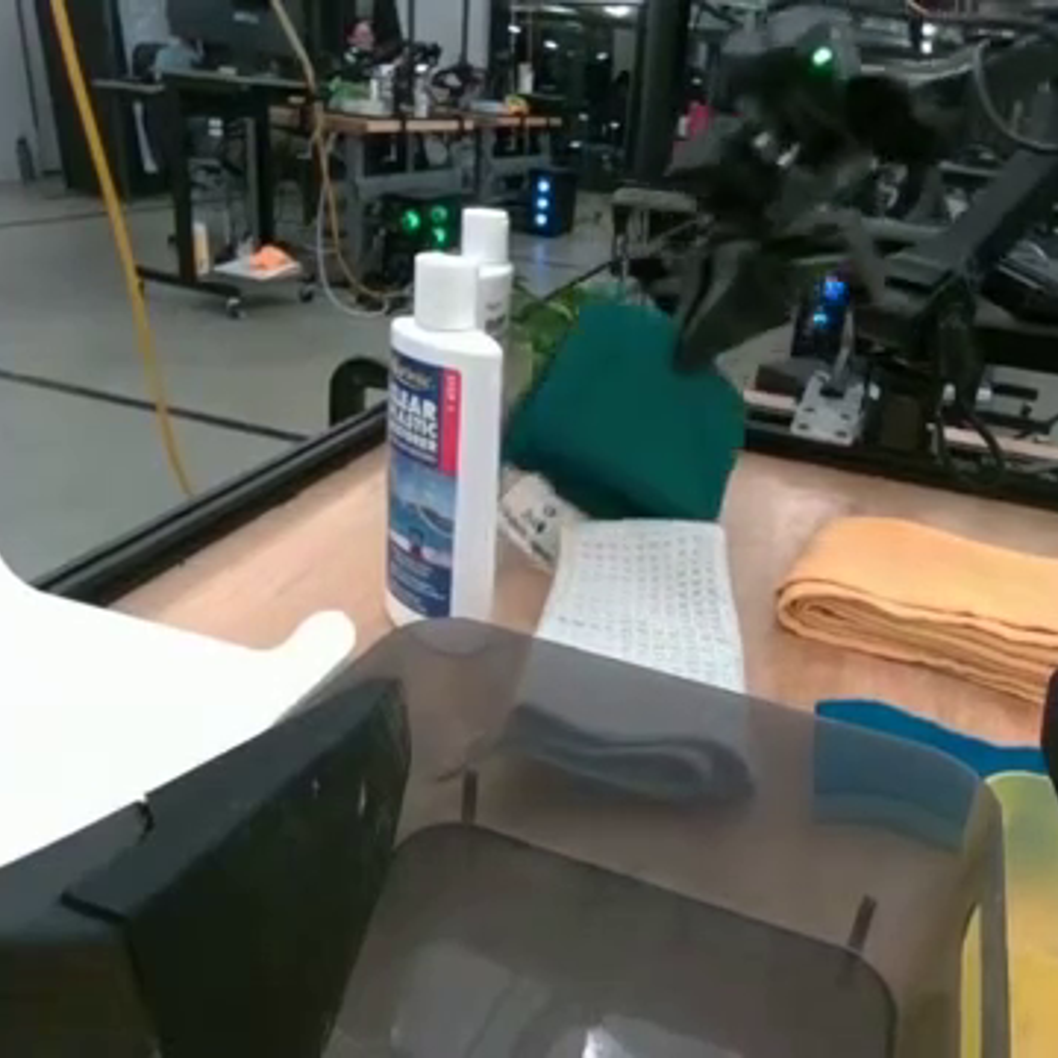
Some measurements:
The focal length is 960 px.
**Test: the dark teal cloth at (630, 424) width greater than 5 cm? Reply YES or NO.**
YES.

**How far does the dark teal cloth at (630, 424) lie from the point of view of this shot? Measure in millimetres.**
The depth is 546 mm.

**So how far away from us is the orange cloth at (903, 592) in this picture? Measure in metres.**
About 0.50 m.

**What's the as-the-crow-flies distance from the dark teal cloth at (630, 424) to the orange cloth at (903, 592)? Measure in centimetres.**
They're about 18 cm apart.

